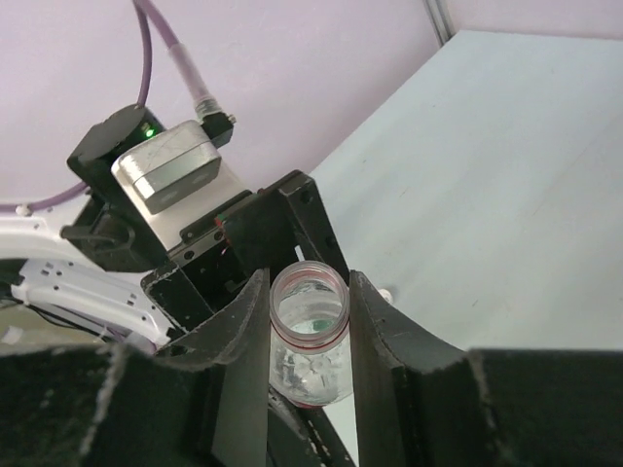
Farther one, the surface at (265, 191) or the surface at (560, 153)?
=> The surface at (560, 153)
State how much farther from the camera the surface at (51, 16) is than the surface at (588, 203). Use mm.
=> About 101 millimetres
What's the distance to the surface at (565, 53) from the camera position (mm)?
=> About 632 millimetres
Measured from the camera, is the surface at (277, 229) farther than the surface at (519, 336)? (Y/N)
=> N
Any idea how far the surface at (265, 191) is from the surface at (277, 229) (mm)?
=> About 24 millimetres
